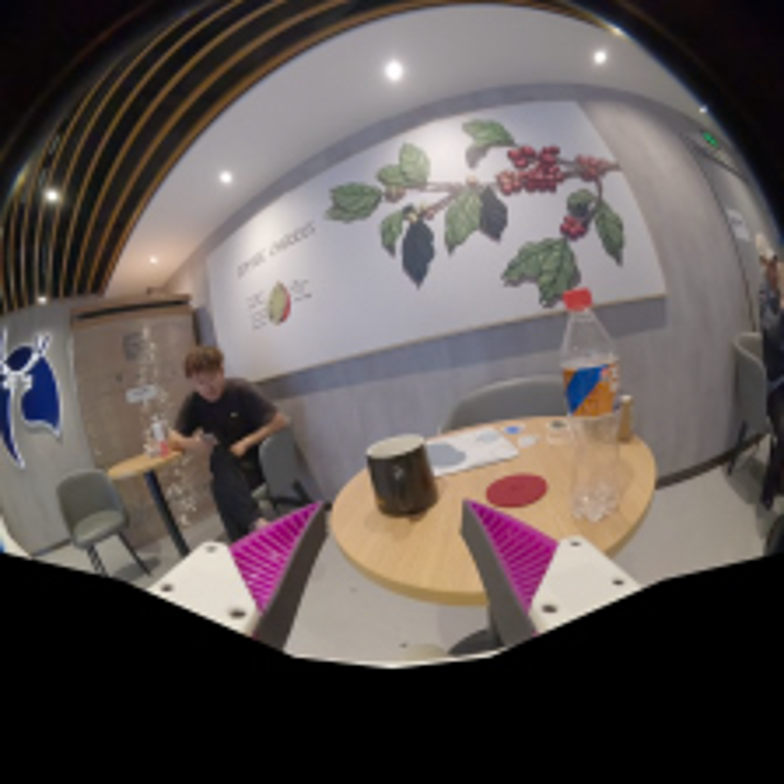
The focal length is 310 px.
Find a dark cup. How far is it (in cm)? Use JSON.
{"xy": [400, 474], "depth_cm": 39.7}
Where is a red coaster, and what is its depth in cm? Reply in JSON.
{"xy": [516, 488], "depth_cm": 40.0}
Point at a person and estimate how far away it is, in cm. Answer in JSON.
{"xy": [232, 435], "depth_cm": 158.4}
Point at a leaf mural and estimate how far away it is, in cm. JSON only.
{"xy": [474, 204], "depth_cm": 123.5}
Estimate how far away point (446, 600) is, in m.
0.25
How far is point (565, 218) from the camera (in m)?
1.07
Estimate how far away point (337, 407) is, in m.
1.88
